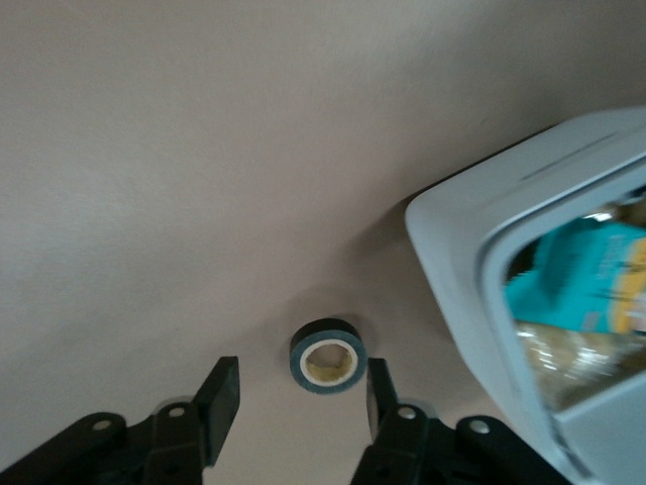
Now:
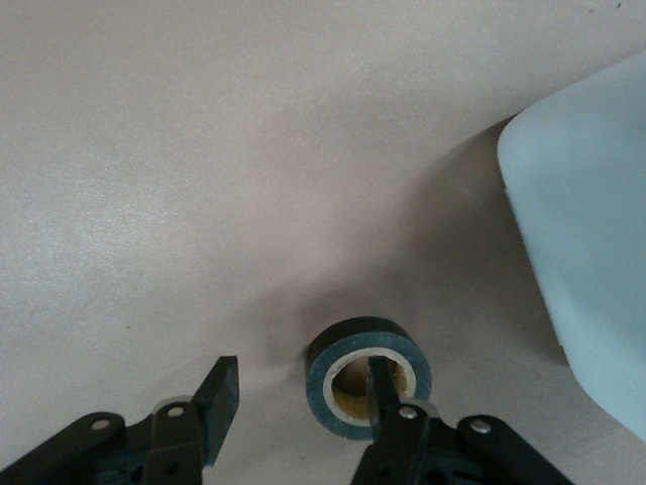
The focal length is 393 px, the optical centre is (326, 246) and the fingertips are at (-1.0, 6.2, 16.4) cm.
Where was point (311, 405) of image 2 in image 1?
[293, 374]
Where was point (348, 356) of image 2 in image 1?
[315, 344]
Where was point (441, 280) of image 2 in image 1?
[373, 293]
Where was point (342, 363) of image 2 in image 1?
[311, 348]
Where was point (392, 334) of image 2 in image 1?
[341, 331]
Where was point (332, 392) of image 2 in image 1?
[306, 365]
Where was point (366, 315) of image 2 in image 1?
[326, 317]
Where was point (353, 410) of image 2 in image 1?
[320, 376]
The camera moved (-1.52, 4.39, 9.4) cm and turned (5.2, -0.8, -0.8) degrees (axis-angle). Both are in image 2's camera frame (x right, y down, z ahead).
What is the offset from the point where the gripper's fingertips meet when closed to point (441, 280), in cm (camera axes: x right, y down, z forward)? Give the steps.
Same point in image 1: (373, 293)
Lens distortion: small
With the camera's turn undone = (373, 293) rotated by (-5.2, 0.8, 0.8) degrees = (378, 331)
Shift in x = 378 - 441 = -63 px
Pixels from centre = 378 - 326 = 52 px
Depth = (focal length * move right - pixels from centre * move ahead) / shift = (393 * (-1.52) - 52 * 9.4) / (-63) = (-597.36 - 488.8) / (-63) = -1086.16 / (-63) = 17.2 cm
Right of the camera = (x - centre x) * depth / focal length = (441 - 326) * 17.2 / 393 = 5.0 cm
Down from the camera = (y - centre y) * depth / focal length = (280 - 246) * 17.2 / 393 = 1.5 cm
Offset = (right, down, depth) - fingertips = (5.0, 1.5, 17.2) - (-1.0, 6.2, 16.4) = (6.0, -4.7, 0.8) cm
Between the fingers? no
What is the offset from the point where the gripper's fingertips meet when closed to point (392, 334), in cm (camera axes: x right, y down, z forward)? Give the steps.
Same point in image 1: (341, 331)
Lens distortion: small
With the camera's turn undone = (341, 331) rotated by (-5.2, 0.8, 0.8) degrees = (345, 370)
Shift in x = 345 - 392 = -47 px
Pixels from centre = 345 - 326 = 19 px
Depth = (focal length * move right - pixels from centre * move ahead) / shift = (393 * (-1.52) - 19 * 9.4) / (-47) = (-597.36 - 178.6) / (-47) = -775.96 / (-47) = 16.5 cm
Right of the camera = (x - centre x) * depth / focal length = (392 - 326) * 16.5 / 393 = 2.8 cm
Down from the camera = (y - centre y) * depth / focal length = (334 - 246) * 16.5 / 393 = 3.7 cm
Offset = (right, down, depth) - fingertips = (2.8, 3.7, 16.5) - (-1.0, 6.2, 16.4) = (3.8, -2.5, 0.1) cm
Between the fingers? no
